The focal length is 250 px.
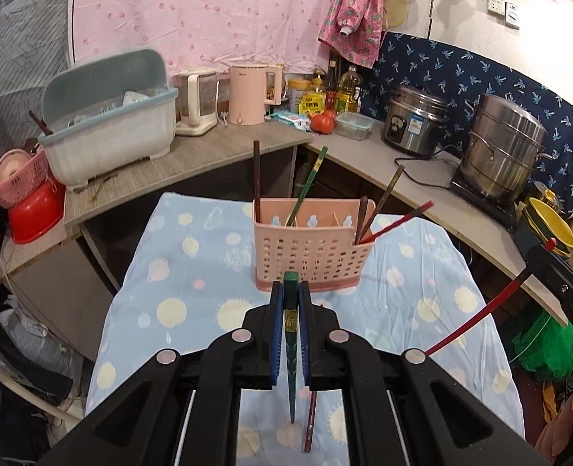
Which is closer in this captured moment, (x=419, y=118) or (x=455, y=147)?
(x=419, y=118)

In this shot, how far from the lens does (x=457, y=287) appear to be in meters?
0.422

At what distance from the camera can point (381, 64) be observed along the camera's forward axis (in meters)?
0.987

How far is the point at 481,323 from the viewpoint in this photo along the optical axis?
0.351 metres

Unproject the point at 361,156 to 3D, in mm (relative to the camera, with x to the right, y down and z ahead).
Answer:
(259, -263, 796)

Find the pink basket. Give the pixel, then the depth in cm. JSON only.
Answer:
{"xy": [310, 252], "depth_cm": 35.6}

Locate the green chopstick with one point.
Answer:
[291,368]

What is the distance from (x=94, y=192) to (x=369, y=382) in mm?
675

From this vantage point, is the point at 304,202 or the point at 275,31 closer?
the point at 304,202

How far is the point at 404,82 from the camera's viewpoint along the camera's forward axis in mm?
957

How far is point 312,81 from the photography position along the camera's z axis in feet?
3.063

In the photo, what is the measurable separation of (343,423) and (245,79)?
3.143 ft

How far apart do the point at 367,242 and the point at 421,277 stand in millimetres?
187

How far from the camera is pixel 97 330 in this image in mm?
651

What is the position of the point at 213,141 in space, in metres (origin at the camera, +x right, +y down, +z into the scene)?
(-0.232, -0.290, 0.722)

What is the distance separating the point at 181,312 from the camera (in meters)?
0.362

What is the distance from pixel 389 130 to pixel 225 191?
77.1 centimetres

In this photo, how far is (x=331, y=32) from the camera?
0.849 meters

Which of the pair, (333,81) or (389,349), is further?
(333,81)
